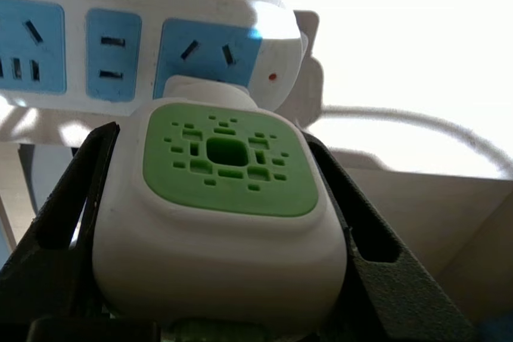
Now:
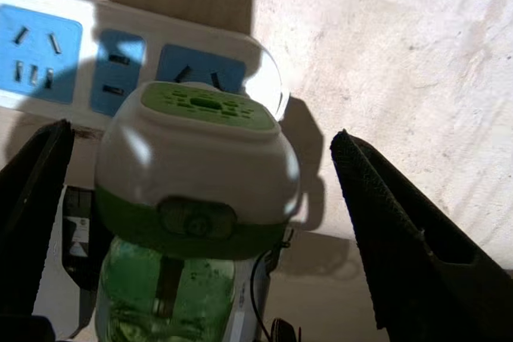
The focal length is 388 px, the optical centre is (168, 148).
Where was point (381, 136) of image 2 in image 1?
[408, 101]
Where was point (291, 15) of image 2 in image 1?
out of view
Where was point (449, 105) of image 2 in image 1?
[496, 59]
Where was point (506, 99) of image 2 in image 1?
out of view
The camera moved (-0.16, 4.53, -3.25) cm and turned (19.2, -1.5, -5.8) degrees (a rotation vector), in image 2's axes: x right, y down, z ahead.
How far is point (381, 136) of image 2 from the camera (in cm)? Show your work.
Match in image 1: (408, 101)
Lens distortion: small
Without the rotation = (408, 101) rotated by (-19.2, 1.5, 5.8) degrees = (426, 259)
Parallax in y = 259 - 136 = 123 px
Pixels from centre = 259 - 148 = 111 px
Depth = (focal length * move down - pixels from centre * move ahead) / parallax = (388 * 4.53 - 111 * (-3.25)) / 123 = (1757.64 - (-360.75)) / 123 = 2118.39 / 123 = 17.2 cm
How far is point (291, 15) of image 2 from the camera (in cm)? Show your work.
Match in image 1: out of view, so can't triangulate
Estimated depth ~ 16.1 cm
